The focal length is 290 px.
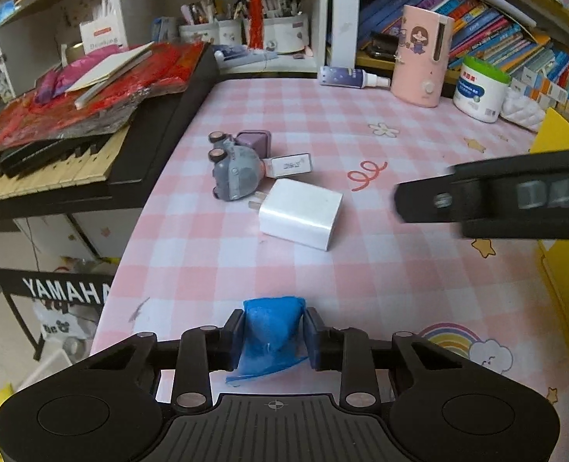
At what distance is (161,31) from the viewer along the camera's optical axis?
475 millimetres

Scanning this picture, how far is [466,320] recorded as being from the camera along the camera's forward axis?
0.540 feet

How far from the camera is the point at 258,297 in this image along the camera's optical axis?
0.590ft

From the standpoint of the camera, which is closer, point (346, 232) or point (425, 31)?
point (346, 232)

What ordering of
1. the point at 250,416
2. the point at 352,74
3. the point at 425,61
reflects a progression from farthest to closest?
the point at 352,74 → the point at 425,61 → the point at 250,416

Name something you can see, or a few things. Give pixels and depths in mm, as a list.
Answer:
- purple cube (253,140): 242 mm
- white charger block (300,214): 193 mm
- green lid (488,70): 331 mm
- small blue wrapped packet (270,332): 130 mm
- small white box (292,164): 213 mm
- pink checked table (353,133): 319 mm

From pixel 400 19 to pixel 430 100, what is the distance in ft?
0.680

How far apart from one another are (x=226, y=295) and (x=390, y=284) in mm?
109

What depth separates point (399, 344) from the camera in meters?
0.085

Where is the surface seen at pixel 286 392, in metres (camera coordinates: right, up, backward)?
(0.001, -0.084, -0.135)

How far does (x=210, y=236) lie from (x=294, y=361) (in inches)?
4.60

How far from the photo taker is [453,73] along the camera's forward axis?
17.39 inches

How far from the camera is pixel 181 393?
0.196 feet

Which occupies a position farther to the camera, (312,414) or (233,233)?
(233,233)

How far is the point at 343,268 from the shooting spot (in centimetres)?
19.4

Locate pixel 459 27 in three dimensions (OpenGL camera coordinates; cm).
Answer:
(35.3, 41.7, -39.6)

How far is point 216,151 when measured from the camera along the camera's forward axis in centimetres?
21.4

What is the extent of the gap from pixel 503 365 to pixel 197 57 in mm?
497
